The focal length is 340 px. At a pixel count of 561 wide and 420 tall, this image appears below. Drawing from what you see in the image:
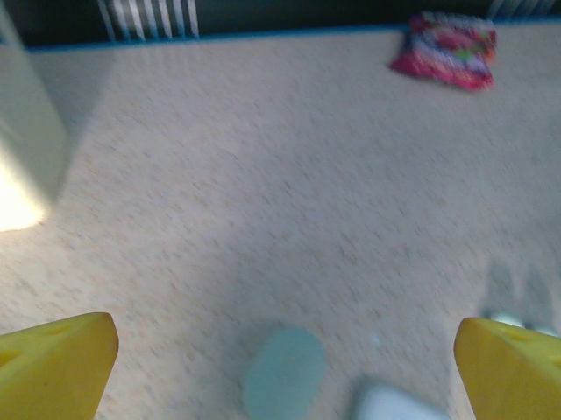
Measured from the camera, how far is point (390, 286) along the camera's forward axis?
10.51 inches

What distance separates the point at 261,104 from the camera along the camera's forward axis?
389 millimetres

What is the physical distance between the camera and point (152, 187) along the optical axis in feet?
1.01

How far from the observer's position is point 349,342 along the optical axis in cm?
23.9

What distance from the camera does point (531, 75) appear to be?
47.1 centimetres

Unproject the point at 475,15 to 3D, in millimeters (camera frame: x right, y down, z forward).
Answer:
(332, -331, 574)

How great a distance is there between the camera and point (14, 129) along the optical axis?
0.24 metres

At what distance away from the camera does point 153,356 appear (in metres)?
0.23

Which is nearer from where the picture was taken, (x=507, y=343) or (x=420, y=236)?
(x=507, y=343)

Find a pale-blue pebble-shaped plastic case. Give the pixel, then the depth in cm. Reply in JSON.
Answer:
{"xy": [283, 372], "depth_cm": 20.2}

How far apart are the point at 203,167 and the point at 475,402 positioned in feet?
0.94

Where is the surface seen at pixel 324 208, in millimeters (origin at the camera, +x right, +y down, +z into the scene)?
(40, -1, 307)

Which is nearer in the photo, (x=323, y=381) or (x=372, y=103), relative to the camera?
(x=323, y=381)

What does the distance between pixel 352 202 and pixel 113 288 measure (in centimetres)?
21.0

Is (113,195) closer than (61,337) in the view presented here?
No

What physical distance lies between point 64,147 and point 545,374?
0.36 meters

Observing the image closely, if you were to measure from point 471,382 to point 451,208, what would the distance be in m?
0.26

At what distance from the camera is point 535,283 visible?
0.28 meters
